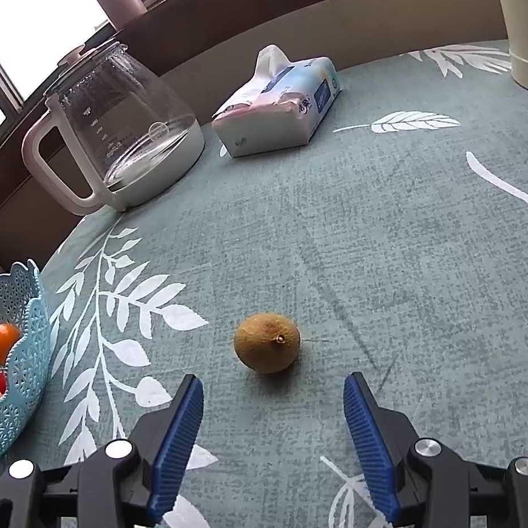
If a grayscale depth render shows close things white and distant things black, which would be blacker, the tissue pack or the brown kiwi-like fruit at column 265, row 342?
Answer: the tissue pack
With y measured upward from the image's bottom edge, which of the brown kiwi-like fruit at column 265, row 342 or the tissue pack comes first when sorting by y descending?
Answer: the tissue pack
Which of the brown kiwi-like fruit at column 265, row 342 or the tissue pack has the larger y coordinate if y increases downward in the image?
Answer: the brown kiwi-like fruit
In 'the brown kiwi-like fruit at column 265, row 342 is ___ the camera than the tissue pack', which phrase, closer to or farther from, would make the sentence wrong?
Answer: farther from
